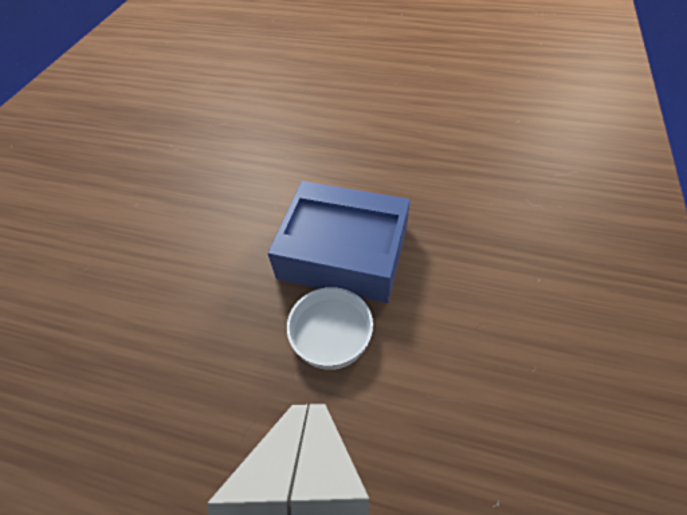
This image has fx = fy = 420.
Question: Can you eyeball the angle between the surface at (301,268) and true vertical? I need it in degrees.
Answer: around 0 deg

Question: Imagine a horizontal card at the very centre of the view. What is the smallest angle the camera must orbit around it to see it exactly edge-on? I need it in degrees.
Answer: around 54 deg

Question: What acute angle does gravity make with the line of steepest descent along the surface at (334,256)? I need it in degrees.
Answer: around 90 deg

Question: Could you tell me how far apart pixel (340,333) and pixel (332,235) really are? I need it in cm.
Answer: around 8 centimetres

